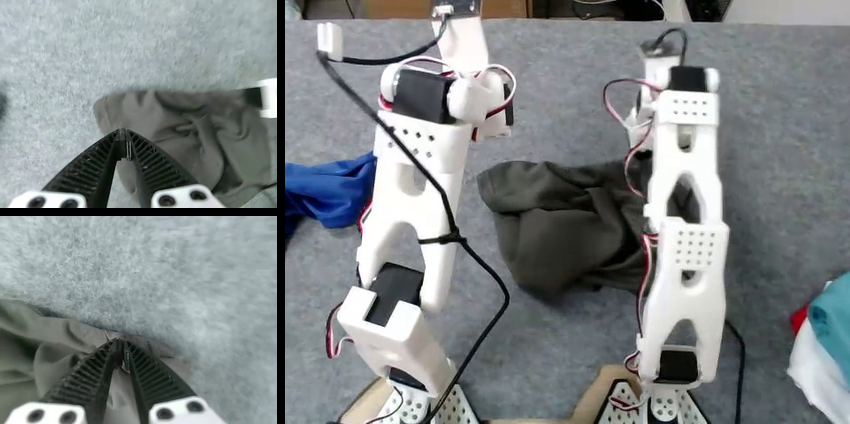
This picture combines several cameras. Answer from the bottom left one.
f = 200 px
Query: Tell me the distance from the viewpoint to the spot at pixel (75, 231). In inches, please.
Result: That's 5.7 inches.
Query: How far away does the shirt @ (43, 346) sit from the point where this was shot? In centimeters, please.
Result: Somewhere near 15.6 centimeters.
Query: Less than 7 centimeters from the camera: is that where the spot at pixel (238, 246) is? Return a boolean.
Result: false
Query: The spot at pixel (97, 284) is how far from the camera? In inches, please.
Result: About 6.2 inches from the camera.
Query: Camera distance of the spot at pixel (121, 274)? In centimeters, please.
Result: 15.4 centimeters or so.
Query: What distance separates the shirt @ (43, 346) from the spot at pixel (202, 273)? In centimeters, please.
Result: Somewhere around 13.7 centimeters.
